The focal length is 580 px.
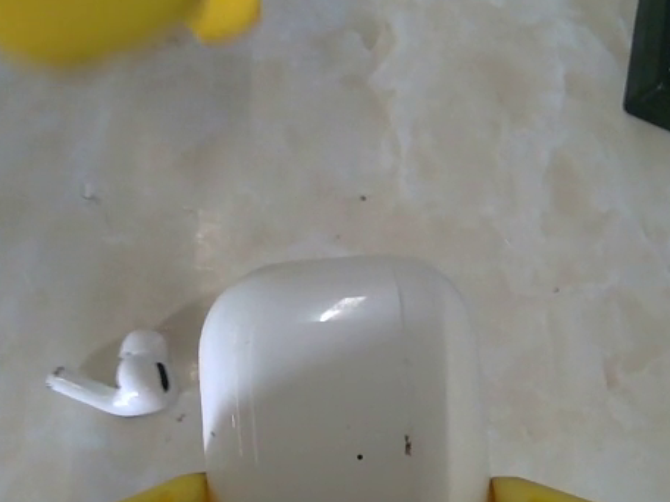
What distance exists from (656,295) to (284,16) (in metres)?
0.165

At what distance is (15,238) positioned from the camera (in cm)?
16.5

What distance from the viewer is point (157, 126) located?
0.601ft

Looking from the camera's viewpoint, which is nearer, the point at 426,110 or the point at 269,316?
the point at 269,316

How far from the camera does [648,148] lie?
0.732ft

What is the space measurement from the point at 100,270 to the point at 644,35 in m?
0.218

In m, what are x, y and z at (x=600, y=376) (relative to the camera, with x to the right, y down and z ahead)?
(0.090, 0.043, 0.192)

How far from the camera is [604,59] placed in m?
0.230

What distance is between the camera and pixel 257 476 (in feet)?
0.259

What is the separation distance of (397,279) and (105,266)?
4.35 inches

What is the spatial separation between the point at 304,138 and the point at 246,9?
63mm

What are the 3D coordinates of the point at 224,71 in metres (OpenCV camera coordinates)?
(-0.036, -0.058, 0.194)

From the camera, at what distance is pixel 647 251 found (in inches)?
8.26

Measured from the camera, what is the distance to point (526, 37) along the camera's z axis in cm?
22.5

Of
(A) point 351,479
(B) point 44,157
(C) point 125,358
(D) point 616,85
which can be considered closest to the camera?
(A) point 351,479

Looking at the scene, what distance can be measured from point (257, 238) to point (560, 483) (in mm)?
124

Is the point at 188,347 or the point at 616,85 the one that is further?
the point at 616,85

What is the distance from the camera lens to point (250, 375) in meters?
0.082

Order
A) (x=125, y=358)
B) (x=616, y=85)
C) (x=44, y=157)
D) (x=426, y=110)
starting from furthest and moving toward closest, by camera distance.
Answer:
(x=616, y=85) → (x=426, y=110) → (x=44, y=157) → (x=125, y=358)

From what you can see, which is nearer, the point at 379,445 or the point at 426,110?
the point at 379,445

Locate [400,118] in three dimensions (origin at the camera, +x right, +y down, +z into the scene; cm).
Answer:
(2.3, -4.6, 20.3)

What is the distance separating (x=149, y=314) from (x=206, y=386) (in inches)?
3.47

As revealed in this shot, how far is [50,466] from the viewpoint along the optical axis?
0.150 metres
